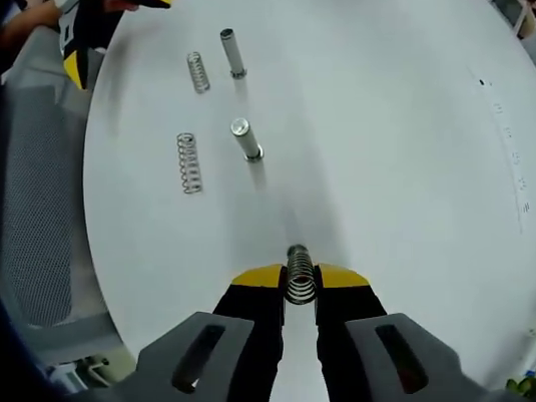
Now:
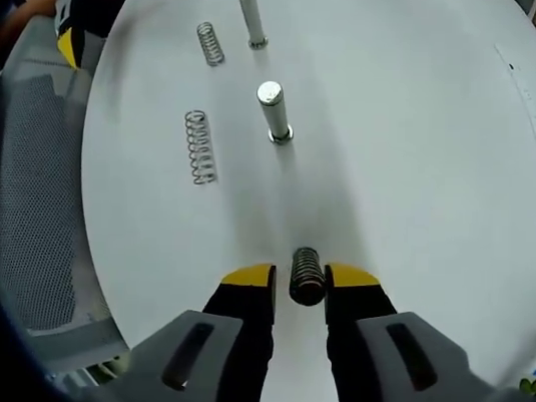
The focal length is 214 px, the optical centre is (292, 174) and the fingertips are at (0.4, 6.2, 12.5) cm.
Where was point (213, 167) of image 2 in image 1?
[199, 180]
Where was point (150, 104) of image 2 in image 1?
[146, 123]
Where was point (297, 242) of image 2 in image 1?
[283, 243]
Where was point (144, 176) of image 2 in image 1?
[141, 186]
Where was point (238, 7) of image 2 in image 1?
[221, 44]
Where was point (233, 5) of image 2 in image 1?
[217, 40]
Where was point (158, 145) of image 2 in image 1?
[153, 160]
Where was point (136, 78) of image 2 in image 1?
[133, 98]
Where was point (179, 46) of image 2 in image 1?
[171, 71]
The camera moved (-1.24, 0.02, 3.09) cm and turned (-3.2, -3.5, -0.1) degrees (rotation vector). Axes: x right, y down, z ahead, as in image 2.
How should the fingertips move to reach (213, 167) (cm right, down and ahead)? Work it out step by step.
In image 1: (199, 180)
Lens distortion: small
Without the rotation = (199, 180) rotated by (3.2, 3.5, 0.1) degrees = (214, 168)
Parallax in x = 214 − 213 = 1 px, too small to triangulate
Estimated depth ≈ 14.2 cm
Right of the camera ≈ -5.6 cm
Down from the camera ≈ -0.5 cm
Offset = (right, down, depth) − fingertips = (-5.6, -0.5, 14.2) − (0.4, 6.2, 12.5) = (-6.0, -6.7, 1.7) cm
Between the fingers? no
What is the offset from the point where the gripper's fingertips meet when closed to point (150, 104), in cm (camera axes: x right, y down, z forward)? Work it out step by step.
In image 1: (146, 123)
Lens distortion: too large to triangulate
Estimated depth ≈ 15.3 cm
Right of the camera ≈ -12.8 cm
Down from the camera ≈ -6.3 cm
Offset = (right, down, depth) − fingertips = (-12.8, -6.3, 15.3) − (0.4, 6.2, 12.5) = (-13.2, -12.5, 2.8) cm
Between the fingers? no
